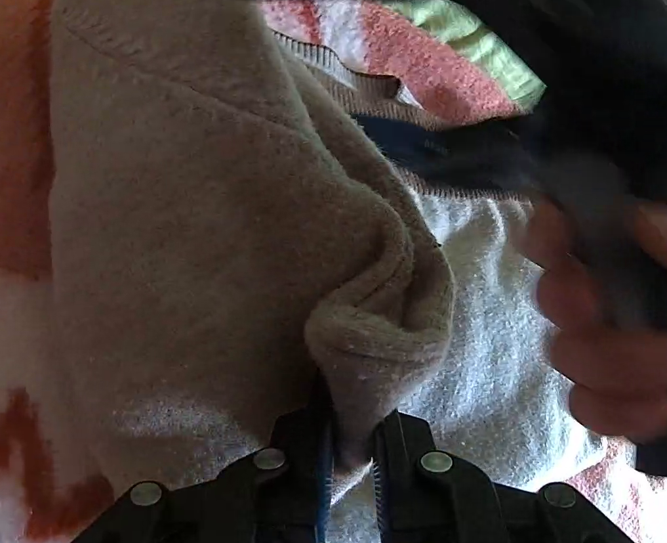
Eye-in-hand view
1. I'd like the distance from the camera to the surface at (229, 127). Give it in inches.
4.5
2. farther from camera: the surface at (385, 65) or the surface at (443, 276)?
surface at (385, 65)
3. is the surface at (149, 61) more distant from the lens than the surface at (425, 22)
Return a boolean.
false
